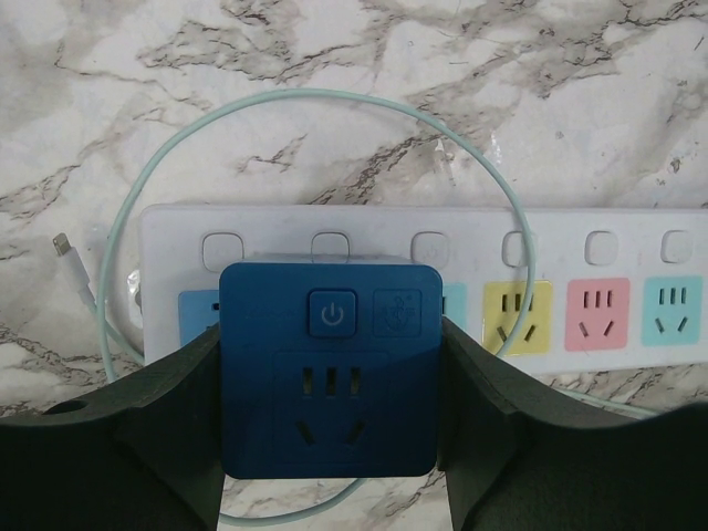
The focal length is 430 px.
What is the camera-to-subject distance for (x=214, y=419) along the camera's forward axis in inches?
4.39

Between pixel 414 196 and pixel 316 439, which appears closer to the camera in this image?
pixel 316 439

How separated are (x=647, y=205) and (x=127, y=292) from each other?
27.0 cm

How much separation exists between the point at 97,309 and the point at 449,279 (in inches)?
6.03

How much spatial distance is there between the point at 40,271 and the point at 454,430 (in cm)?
17.9

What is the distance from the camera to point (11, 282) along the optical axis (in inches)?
7.07

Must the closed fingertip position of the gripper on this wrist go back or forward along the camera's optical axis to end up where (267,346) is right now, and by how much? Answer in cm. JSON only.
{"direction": "back", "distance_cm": 3.7}

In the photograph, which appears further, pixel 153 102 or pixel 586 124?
pixel 586 124

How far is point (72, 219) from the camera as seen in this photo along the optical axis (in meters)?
0.18

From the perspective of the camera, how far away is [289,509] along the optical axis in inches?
8.51

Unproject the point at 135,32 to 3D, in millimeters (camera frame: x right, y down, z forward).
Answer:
(-93, -99, 178)

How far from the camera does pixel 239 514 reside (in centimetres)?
21.1

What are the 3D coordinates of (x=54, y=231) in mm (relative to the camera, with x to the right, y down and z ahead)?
(-128, -16, 181)

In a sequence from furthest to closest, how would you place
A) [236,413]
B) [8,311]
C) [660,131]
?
[660,131], [8,311], [236,413]

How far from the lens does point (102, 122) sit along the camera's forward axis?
0.18 m

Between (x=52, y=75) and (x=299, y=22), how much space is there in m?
0.10

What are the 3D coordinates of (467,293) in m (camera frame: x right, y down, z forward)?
(0.048, 0.010, 0.188)

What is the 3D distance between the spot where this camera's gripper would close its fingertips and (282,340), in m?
0.04

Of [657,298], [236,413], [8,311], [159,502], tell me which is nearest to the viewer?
[159,502]

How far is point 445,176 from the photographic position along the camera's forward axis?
21.2cm

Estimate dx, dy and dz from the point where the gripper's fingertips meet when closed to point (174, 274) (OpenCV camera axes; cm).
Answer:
(-6.7, -1.7, 2.3)

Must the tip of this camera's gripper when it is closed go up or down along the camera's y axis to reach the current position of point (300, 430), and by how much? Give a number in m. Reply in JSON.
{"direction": "down", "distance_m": 0.023}

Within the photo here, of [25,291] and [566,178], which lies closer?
[25,291]

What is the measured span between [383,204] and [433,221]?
3.4 centimetres

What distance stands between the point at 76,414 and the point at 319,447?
63 mm

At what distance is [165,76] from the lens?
0.18 meters

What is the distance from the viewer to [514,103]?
0.21m
